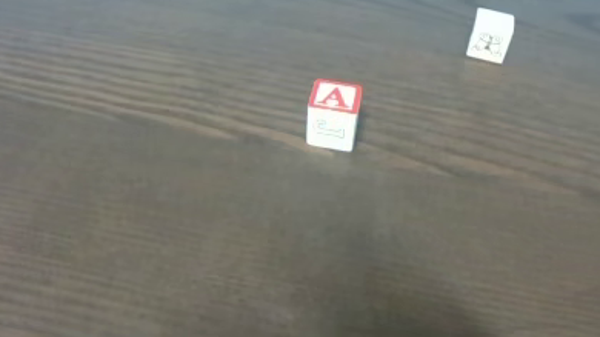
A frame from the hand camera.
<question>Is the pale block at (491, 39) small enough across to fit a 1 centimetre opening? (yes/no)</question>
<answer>No.</answer>
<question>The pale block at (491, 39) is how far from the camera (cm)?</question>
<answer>39.6</answer>
